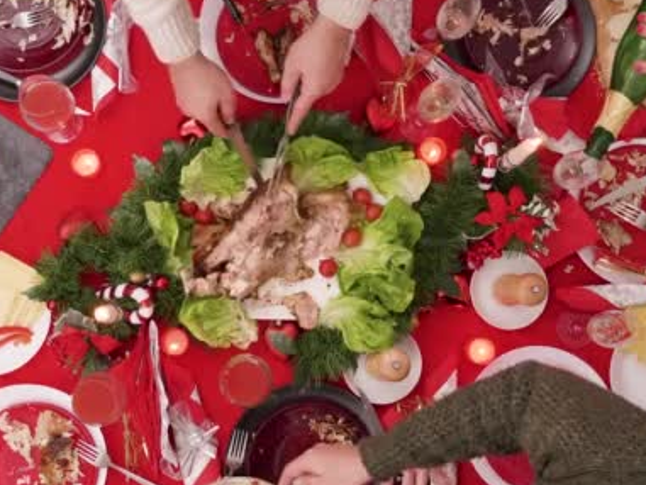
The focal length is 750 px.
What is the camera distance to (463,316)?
171cm

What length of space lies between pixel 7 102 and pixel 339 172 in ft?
2.55

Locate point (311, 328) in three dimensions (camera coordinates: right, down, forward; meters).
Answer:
(-0.03, 0.18, 1.61)

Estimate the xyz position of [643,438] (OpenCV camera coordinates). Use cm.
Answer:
(50, 30, 117)

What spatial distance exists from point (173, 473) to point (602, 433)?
892 millimetres

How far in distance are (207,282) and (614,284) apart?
0.92m

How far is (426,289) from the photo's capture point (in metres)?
1.64

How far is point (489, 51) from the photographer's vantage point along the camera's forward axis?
5.78 feet

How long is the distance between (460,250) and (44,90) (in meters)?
0.97

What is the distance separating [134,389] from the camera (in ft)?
5.16

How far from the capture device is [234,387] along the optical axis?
157cm

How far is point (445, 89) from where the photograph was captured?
65.7 inches

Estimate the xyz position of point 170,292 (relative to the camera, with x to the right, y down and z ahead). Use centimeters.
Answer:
(-32, 11, 158)

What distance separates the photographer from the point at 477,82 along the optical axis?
5.59 feet

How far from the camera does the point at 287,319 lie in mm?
1621

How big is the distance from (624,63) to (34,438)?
1.54 meters

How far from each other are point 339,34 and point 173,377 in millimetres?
803

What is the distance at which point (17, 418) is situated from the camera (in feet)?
5.34
